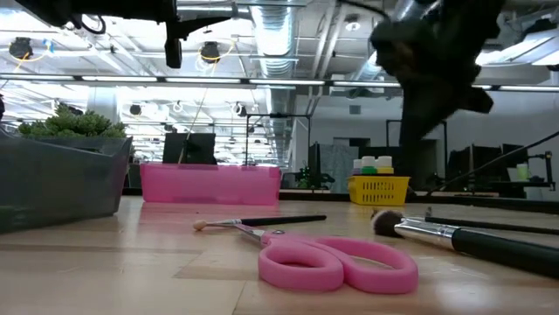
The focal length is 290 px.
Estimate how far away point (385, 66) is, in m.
0.37
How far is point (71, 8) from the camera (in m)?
0.36
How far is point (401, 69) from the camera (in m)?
0.36
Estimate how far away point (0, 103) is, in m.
0.41
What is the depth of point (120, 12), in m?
0.39
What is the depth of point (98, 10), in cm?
38.4
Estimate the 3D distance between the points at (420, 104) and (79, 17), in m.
0.45
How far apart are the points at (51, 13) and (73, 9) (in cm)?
4.9
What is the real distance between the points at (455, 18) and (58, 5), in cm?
46.4
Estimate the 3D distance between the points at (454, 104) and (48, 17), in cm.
52.9
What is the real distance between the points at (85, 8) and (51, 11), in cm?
5.1
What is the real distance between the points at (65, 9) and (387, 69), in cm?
41.6
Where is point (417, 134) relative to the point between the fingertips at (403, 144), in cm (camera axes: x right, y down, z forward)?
1.0, -1.1, -1.2
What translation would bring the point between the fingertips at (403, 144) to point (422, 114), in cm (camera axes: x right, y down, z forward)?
0.9, -3.1, -2.4
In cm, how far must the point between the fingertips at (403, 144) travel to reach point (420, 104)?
4.7
